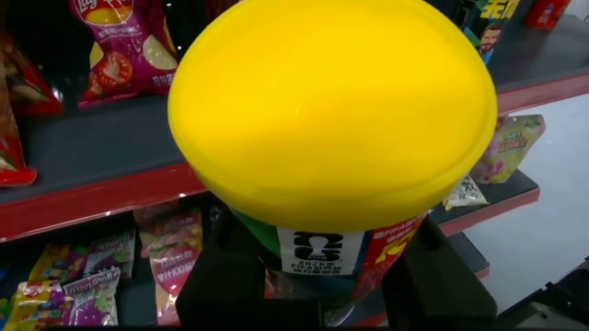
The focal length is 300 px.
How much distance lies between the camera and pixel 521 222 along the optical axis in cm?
154.5

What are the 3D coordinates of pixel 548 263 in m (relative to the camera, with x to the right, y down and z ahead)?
(1.229, 0.449, 1.413)

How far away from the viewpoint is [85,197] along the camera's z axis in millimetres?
325

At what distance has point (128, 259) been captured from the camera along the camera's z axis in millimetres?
682

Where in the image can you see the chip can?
[331,119]

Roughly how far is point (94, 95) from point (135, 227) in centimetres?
41.9

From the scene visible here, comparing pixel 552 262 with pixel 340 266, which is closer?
pixel 340 266

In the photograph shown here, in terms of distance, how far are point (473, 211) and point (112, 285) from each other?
0.909m

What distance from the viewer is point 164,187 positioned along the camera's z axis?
343 mm

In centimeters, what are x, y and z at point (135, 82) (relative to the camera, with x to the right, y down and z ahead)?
(-22.3, -12.5, 43.2)

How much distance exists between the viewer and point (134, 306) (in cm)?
62.9

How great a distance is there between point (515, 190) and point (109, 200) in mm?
1042

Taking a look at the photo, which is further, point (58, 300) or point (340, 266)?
point (58, 300)

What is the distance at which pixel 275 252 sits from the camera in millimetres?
68

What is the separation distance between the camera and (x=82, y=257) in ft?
2.277

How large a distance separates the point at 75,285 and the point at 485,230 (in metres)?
1.670

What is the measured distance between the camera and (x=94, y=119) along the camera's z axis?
16.32 inches

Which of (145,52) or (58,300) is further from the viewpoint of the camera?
(58,300)
